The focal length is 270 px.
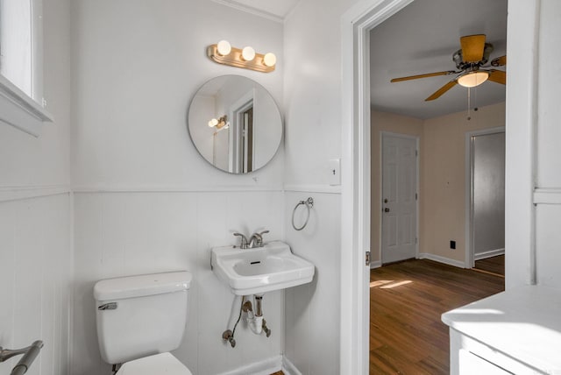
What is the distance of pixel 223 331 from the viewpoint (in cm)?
173

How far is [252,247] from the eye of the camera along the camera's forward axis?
5.67ft

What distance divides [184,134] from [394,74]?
224 cm

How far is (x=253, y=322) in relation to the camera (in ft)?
5.38

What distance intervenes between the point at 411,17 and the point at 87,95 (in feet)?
6.86

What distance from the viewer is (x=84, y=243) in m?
1.41

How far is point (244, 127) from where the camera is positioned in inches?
69.9

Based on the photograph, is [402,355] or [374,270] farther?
[374,270]

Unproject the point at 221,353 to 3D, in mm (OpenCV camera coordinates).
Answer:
(-380, 1068, 1729)

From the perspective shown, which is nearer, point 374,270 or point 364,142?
point 364,142

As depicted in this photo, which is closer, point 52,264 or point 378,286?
point 52,264

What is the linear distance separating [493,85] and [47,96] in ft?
12.7

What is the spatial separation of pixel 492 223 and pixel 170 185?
5.19 meters

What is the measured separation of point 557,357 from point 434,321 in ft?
8.30

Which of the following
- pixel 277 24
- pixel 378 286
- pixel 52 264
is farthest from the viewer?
pixel 378 286

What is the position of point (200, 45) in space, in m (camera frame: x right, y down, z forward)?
(-0.50, -0.89, 1.69)

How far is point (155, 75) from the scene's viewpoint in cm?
157

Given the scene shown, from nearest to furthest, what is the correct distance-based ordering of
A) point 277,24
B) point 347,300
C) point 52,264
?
point 52,264 < point 347,300 < point 277,24

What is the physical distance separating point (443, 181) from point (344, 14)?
12.6ft

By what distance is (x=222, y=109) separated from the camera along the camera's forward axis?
1.72m

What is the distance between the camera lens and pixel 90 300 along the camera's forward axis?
55.9 inches

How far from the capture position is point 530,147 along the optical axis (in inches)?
27.0

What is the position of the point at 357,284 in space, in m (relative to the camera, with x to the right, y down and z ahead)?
(0.37, 0.46, 1.29)
